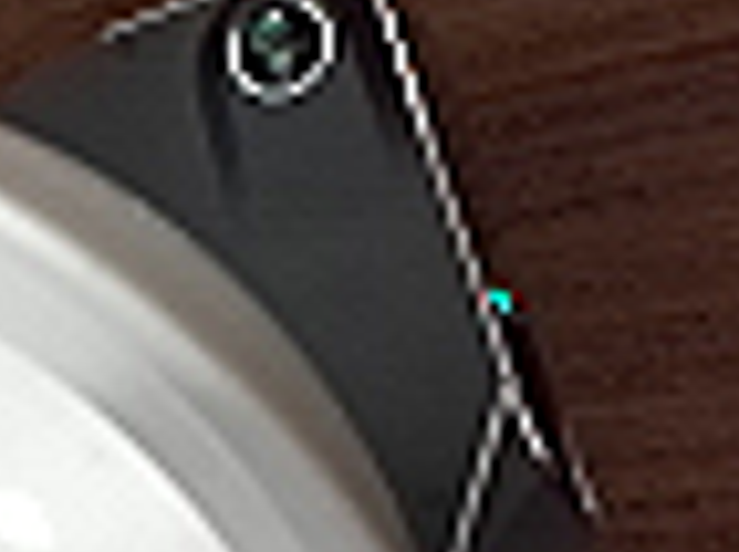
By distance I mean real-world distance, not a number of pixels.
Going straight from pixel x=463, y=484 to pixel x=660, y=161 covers 34.7 centimeters.
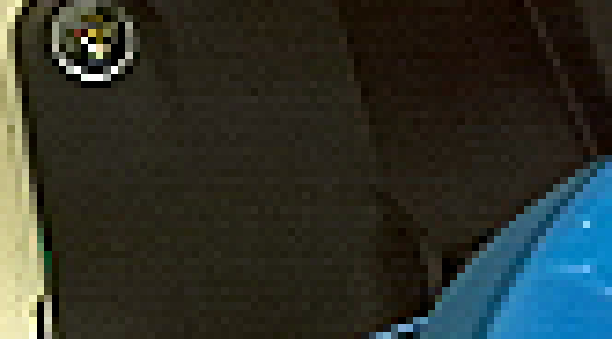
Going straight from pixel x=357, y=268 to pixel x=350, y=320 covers 3.3 centimeters.
